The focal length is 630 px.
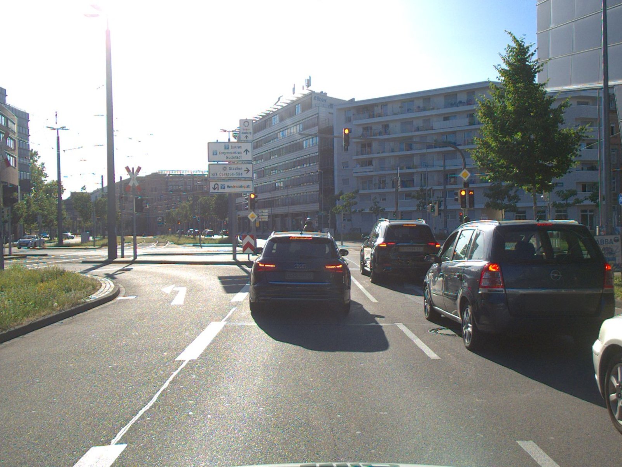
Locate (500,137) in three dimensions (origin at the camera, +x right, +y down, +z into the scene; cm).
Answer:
(605, -291, 2002)

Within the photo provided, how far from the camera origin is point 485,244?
767cm

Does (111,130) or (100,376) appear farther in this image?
(111,130)

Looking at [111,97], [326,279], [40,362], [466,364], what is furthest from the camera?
[111,97]

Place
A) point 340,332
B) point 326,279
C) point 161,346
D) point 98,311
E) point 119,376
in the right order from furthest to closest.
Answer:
point 98,311, point 326,279, point 340,332, point 161,346, point 119,376

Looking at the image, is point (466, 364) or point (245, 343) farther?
point (245, 343)

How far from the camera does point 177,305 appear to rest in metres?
12.8

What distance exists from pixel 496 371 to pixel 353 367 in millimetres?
1553

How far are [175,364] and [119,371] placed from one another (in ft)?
2.03

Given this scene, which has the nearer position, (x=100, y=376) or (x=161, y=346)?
(x=100, y=376)

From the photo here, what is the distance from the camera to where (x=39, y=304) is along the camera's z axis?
11702 millimetres

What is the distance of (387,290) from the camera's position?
15611mm

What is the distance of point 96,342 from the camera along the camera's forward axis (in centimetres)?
879

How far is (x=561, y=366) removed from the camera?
7.02 metres

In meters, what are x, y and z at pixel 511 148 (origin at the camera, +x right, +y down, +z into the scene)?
(6.24, -2.52, 19.45)

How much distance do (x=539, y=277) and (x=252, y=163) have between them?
2144cm

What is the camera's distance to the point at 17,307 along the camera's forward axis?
1085cm

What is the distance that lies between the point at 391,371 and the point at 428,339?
2.00m

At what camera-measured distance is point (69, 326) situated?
34.4 feet

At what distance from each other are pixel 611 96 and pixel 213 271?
13.6m

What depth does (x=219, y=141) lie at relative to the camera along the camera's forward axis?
27859 mm

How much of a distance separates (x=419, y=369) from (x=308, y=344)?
6.22 feet

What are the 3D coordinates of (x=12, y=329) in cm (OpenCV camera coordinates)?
(-458, 140, 966)
